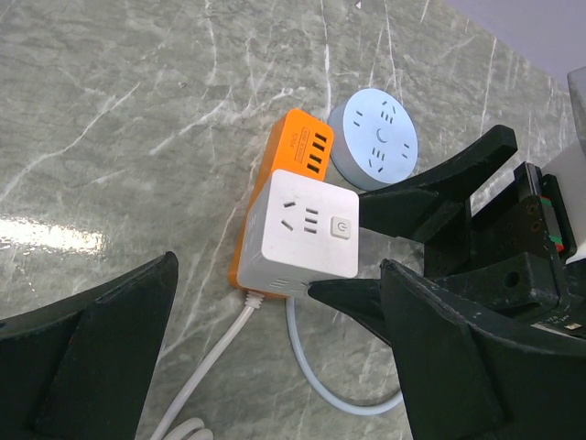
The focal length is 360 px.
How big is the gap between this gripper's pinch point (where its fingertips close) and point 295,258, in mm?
46

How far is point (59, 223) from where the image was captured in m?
0.238

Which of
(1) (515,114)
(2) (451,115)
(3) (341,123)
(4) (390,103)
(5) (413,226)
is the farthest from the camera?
(1) (515,114)

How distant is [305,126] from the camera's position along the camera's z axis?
1.027 feet

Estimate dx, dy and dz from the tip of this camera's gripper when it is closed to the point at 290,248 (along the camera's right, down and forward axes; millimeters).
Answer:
(5, -3, 47)

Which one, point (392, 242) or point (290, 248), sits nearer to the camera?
point (290, 248)

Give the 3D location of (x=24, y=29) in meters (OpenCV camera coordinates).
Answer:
(-0.186, -0.134, 0.247)

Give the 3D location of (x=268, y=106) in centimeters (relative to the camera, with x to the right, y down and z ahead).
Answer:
(-2.2, -10.8, 33.5)

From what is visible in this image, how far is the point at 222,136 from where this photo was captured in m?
0.307

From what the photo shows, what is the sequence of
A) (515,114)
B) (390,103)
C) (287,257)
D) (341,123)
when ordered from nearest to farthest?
(287,257)
(341,123)
(390,103)
(515,114)

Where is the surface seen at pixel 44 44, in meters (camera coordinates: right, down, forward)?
(-0.175, -0.126, 0.251)

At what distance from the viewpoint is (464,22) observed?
52.8 cm

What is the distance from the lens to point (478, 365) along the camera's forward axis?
72mm

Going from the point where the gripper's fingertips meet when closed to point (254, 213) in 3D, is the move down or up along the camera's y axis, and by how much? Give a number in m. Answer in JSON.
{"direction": "up", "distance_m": 0.023}

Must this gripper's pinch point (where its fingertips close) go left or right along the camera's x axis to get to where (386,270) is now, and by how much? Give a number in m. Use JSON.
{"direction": "right", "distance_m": 0.043}

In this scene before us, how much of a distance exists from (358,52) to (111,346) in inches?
15.88

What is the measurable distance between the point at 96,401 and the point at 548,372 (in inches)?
3.86

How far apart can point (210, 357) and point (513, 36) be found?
2.123 ft

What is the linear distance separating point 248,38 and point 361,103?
0.124 m

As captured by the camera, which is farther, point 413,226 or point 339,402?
point 339,402

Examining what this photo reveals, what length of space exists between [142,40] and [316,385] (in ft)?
1.045

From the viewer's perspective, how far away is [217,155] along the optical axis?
0.302 meters

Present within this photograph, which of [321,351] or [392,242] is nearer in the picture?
[321,351]

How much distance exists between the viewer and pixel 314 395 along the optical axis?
31.0 centimetres

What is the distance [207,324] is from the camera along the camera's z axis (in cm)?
27.6

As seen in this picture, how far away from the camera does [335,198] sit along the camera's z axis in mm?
222

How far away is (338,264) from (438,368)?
11.4cm
